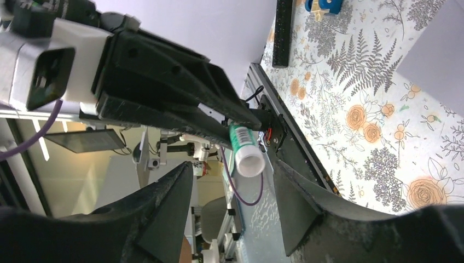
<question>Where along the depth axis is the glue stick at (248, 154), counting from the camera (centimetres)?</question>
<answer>around 16.4 centimetres</answer>
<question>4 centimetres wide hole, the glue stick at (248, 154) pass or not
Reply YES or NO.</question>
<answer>YES</answer>
